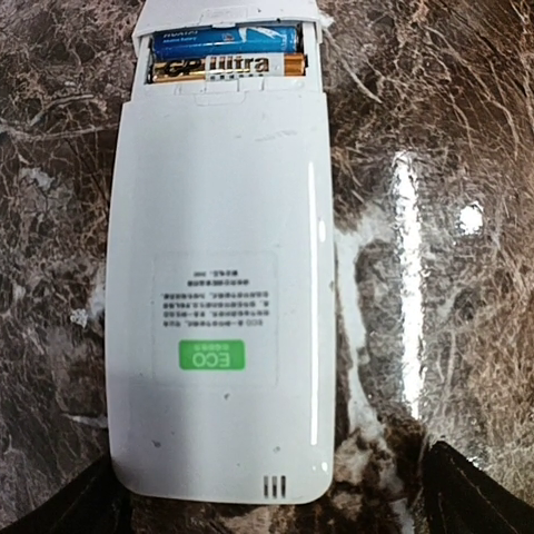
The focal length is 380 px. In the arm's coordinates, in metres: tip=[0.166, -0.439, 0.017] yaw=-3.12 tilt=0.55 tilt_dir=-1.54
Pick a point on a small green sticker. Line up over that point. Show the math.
Small green sticker: at (198, 355)
Spot straight below the gripper: (278, 470)
Gap right in the picture ~ -0.016 m
Gap up in the picture ~ 0.033 m
Picture right, in the arm's axes = (cos(yaw), sin(yaw)) = (cos(-3.12), sin(-3.12)) = (-1.000, -0.022)
Picture up, in the arm's axes = (-sin(yaw), cos(yaw)) = (0.022, -1.000)
Move = gap right * picture right + gap up * picture up = -0.016 * (-1.000, -0.022) + 0.033 * (0.022, -1.000) = (0.017, -0.033) m
Goal = tip + move = (0.166, -0.439) + (0.017, -0.033) = (0.183, -0.472) m
Length of the move = sqrt(0.017**2 + (-0.033)**2) = 0.037 m
Lined up already (within 0.02 m)? 0.037 >= 0.02, so no
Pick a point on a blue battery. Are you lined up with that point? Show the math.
Blue battery: at (246, 39)
Spot straight below the gripper: (278, 470)
Gap right in the picture ~ -0.005 m
Gap up in the picture ~ 0.117 m
Picture right, in the arm's axes = (cos(yaw), sin(yaw)) = (cos(-3.12), sin(-3.12)) = (-1.000, -0.022)
Picture up, in the arm's axes = (-sin(yaw), cos(yaw)) = (0.022, -1.000)
Move = gap right * picture right + gap up * picture up = -0.005 * (-1.000, -0.022) + 0.117 * (0.022, -1.000) = (0.008, -0.117) m
Goal = tip + move = (0.166, -0.439) + (0.008, -0.117) = (0.174, -0.556) m
Length of the move = sqrt(0.008**2 + (-0.117)**2) = 0.117 m
Lined up (within 0.02 m)? 0.117 >= 0.02, so no
